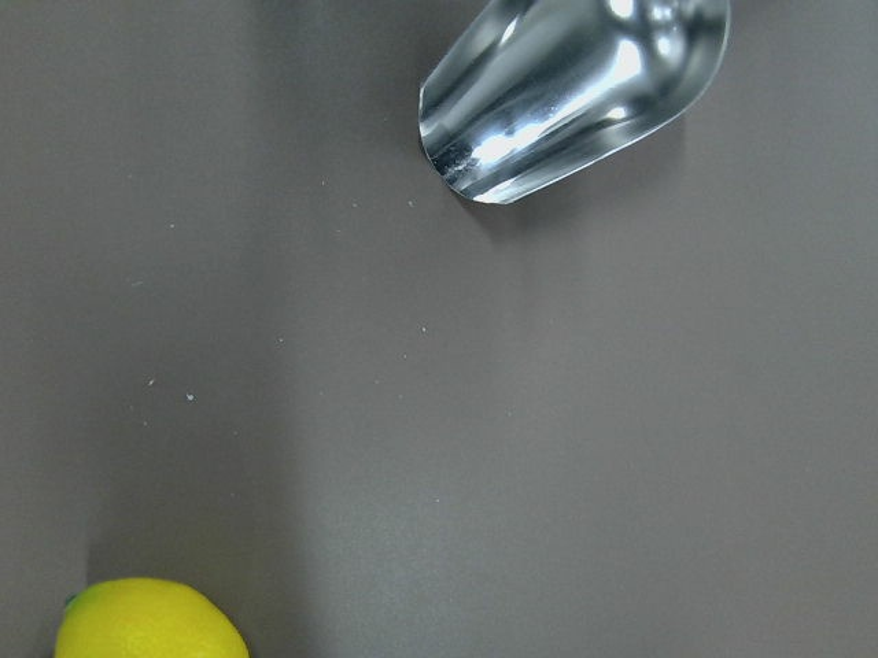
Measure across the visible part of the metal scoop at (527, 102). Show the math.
Real size ≈ 12.7 cm
Endpoints: (419, 102), (694, 102)
Size in the image = 694 − 419 = 275 px
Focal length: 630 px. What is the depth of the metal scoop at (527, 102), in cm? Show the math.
Depth = focal length × real size ÷ size in the image = 630 × 12.7 ÷ 275 = 29.1 cm
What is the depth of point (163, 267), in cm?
30.7
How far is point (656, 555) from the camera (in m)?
0.34
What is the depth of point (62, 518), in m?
0.31
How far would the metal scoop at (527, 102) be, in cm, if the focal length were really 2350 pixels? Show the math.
Depth = focal length × real size ÷ size in the image = 2350 × 12.7 ÷ 275 = 108.5 cm
